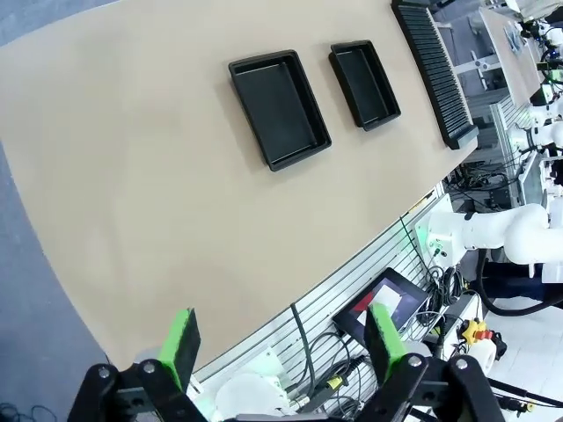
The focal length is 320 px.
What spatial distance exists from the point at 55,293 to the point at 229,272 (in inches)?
40.03

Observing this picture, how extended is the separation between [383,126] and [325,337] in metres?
0.533

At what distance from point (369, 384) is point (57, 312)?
1.204m

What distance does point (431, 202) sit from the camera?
999 mm

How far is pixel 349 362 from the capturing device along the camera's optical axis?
78.7 cm

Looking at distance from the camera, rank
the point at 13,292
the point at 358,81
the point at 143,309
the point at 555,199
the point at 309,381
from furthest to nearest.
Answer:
1. the point at 555,199
2. the point at 13,292
3. the point at 309,381
4. the point at 358,81
5. the point at 143,309

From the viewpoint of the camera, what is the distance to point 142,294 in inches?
16.47

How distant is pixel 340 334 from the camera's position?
0.787 meters

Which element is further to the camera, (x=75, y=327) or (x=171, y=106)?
(x=75, y=327)

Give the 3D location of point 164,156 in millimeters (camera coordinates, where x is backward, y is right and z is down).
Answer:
(-437, -170, -87)

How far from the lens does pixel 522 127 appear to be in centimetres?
170.8

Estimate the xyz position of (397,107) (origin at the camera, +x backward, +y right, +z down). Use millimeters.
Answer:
(-665, 264, -246)

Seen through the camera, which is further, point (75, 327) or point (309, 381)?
point (75, 327)

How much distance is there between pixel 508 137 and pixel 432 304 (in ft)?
4.159

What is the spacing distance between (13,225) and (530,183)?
283.6cm

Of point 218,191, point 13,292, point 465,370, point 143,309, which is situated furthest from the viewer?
point 13,292

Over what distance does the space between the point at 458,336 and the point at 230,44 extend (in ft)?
4.093

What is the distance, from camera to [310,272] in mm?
573

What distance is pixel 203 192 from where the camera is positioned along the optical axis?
1.538 feet

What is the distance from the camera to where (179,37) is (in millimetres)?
440

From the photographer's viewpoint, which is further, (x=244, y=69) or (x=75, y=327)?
(x=75, y=327)

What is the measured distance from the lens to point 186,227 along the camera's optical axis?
455mm

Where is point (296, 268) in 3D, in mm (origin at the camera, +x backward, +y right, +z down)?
(-556, 27, 94)
